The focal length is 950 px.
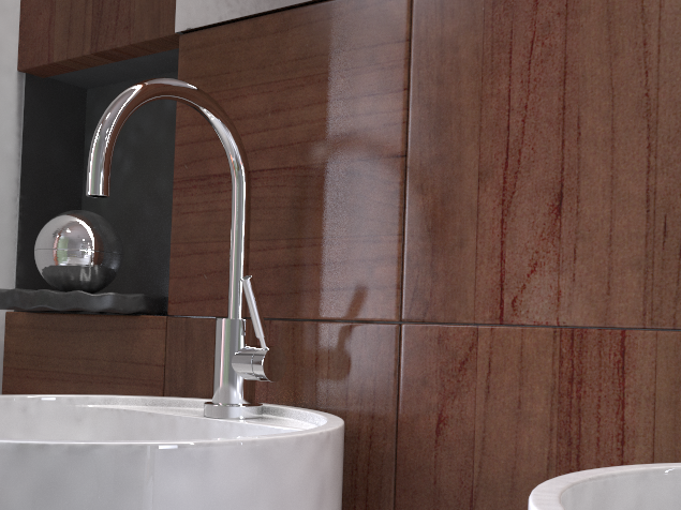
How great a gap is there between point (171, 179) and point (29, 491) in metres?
0.70

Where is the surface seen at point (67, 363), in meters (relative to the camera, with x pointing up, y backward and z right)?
(-0.13, -1.17, -0.34)

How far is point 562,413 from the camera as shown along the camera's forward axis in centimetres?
76

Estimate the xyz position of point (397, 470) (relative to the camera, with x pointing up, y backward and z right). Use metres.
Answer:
(-0.20, -0.86, 0.05)

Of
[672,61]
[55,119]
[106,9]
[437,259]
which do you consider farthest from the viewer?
[55,119]

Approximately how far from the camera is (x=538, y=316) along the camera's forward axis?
782 millimetres

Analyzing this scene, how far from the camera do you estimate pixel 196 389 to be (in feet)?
3.36

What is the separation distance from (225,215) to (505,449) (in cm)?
40

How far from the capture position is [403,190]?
0.88 metres

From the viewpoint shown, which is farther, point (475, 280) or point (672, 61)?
point (475, 280)

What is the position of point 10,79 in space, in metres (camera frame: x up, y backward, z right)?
(0.23, -1.27, -0.43)

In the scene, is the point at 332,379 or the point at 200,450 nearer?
the point at 200,450

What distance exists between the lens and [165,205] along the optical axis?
1.25 m

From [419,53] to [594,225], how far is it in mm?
240

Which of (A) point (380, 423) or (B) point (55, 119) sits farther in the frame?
(B) point (55, 119)

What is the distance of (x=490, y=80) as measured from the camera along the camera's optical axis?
32.7 inches

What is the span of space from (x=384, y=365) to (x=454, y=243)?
132 millimetres

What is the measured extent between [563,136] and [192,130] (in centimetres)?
45

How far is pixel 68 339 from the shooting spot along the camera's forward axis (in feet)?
3.84

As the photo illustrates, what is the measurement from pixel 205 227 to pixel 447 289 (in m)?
0.32

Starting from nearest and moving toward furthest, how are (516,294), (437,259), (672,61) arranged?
(672,61)
(516,294)
(437,259)

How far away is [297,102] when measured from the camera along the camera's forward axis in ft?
3.18

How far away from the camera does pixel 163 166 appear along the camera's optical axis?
4.14 ft
